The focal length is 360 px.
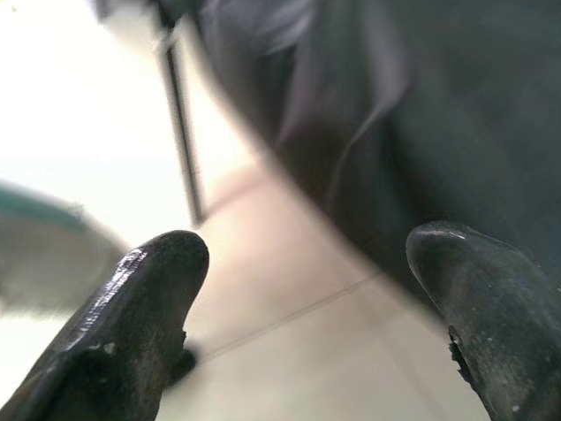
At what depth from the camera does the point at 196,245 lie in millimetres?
95

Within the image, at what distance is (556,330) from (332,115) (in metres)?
0.13

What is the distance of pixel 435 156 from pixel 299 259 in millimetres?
783

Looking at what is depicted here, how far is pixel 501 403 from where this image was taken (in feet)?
0.22

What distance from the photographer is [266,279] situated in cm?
86.4

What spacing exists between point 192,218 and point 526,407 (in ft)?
2.85

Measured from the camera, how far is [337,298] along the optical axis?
861 mm

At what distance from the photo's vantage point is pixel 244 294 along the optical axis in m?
0.83

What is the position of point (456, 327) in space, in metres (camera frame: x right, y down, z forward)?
(0.040, 0.027, 0.082)

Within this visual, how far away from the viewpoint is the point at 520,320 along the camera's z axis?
0.06 meters

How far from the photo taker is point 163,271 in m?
0.08

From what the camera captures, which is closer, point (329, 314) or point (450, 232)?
point (450, 232)

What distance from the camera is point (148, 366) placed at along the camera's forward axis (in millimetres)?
69

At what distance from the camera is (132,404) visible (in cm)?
6.4

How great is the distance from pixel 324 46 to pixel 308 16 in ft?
0.10

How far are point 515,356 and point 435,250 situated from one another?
0.03 meters

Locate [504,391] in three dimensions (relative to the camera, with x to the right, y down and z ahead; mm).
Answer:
(41, 33, 67)

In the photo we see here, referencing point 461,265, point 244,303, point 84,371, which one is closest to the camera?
point 84,371

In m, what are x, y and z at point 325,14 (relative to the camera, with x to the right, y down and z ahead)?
(0.025, -0.109, 0.197)

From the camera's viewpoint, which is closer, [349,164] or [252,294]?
[349,164]

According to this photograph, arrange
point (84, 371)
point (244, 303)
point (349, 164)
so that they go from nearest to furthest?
1. point (84, 371)
2. point (349, 164)
3. point (244, 303)

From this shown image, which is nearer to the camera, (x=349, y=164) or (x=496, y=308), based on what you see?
(x=496, y=308)
